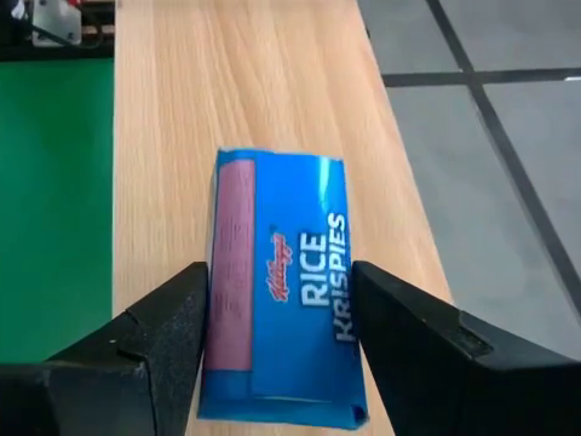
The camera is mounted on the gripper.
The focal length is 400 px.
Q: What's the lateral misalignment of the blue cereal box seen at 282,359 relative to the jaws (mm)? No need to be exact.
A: 3 millimetres left
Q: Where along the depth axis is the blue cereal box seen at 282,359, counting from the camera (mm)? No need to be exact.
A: 92 millimetres
